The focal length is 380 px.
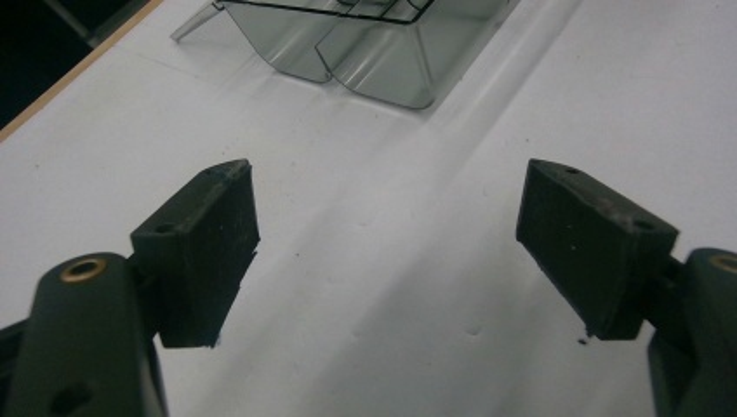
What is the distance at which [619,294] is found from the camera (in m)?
0.072

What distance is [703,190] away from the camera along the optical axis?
0.359 ft

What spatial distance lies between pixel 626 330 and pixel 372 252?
8.0cm

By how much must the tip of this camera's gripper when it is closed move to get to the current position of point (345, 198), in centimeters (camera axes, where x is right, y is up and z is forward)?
(-1.4, 0.0, 4.5)

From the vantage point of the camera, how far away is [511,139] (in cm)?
14.0

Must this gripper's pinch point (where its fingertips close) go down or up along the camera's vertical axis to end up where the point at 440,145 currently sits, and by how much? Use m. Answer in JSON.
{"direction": "up", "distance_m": 0.021}

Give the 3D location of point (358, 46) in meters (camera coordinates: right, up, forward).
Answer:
(-0.004, 0.065, 0.150)

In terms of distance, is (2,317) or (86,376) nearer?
(86,376)

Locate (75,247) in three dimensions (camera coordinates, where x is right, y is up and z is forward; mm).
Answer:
(-155, -20, 197)

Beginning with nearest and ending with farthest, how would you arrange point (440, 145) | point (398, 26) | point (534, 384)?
point (534, 384) < point (398, 26) < point (440, 145)

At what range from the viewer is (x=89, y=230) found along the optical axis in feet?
0.661

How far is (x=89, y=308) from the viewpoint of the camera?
59 mm

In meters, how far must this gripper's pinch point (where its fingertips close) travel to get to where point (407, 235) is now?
0.032

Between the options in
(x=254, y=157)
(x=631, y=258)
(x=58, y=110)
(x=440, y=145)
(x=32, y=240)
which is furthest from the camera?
(x=58, y=110)

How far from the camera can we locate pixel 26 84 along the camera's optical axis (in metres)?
1.247

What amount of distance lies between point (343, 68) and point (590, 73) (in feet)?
0.334

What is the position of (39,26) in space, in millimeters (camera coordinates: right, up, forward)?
(-1070, 592, 1217)

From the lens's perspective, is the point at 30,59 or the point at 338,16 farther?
the point at 30,59

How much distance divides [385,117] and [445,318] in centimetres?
9.4

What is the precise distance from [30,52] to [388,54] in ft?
5.281

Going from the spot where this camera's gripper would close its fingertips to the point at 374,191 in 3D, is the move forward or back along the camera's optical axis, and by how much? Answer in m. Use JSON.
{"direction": "forward", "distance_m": 0.042}

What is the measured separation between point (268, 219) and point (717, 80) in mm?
170

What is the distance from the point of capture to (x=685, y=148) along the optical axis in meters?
0.117

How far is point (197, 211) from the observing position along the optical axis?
7.7 centimetres

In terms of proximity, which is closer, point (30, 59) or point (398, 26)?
point (398, 26)

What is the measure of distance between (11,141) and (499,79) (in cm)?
36.9

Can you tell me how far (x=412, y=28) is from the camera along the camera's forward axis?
0.124 metres
